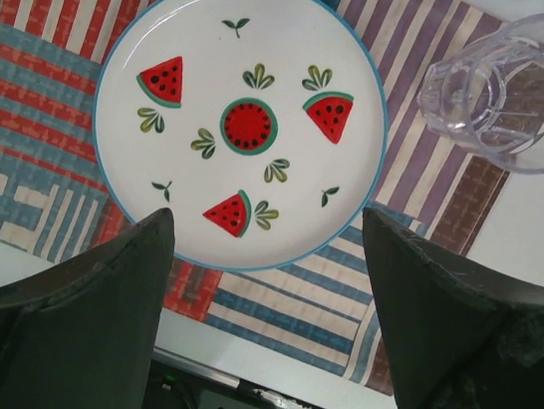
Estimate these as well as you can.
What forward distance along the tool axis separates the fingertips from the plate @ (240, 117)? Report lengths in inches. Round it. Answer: 5 in
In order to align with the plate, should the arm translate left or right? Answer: Left
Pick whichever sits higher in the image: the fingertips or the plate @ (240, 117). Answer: The plate @ (240, 117)
